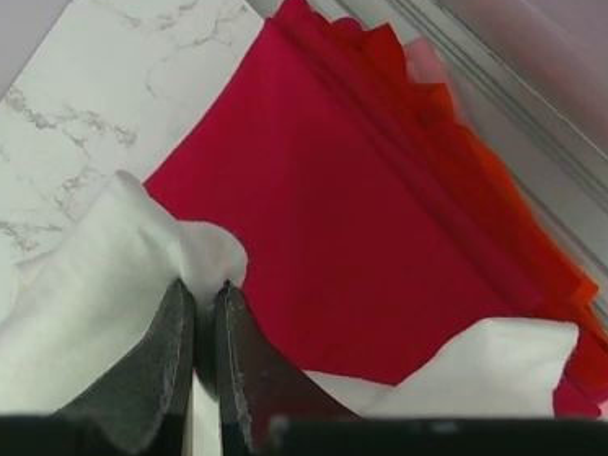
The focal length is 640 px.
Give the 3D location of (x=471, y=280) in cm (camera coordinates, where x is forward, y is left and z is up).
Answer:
(26.4, -6.6, -2.1)

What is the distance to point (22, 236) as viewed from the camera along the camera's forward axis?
1.630 feet

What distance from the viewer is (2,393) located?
14.2 cm

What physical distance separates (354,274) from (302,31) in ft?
0.385

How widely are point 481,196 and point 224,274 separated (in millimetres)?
167

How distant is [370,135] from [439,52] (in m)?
0.145

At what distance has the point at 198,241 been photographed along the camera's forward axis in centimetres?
14.6

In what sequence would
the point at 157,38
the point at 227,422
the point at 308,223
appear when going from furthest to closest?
1. the point at 157,38
2. the point at 308,223
3. the point at 227,422

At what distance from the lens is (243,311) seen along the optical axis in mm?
125

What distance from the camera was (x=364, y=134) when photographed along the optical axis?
285 mm

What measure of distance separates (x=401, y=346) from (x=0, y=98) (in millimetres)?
412

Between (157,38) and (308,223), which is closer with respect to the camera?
(308,223)

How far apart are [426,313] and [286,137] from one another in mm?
101

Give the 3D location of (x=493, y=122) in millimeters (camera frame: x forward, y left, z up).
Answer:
(389, -109, 62)

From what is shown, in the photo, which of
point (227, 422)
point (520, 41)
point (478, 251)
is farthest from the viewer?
point (520, 41)

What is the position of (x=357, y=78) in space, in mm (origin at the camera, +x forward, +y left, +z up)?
(294, -24, 68)

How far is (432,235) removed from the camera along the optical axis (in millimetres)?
271

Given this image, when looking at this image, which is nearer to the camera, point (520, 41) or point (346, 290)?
point (346, 290)

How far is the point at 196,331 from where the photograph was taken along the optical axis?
0.122 metres

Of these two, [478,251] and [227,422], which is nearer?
[227,422]

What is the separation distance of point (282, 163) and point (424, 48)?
139 millimetres

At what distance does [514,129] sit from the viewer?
384 millimetres

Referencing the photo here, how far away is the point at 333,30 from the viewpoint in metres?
0.315
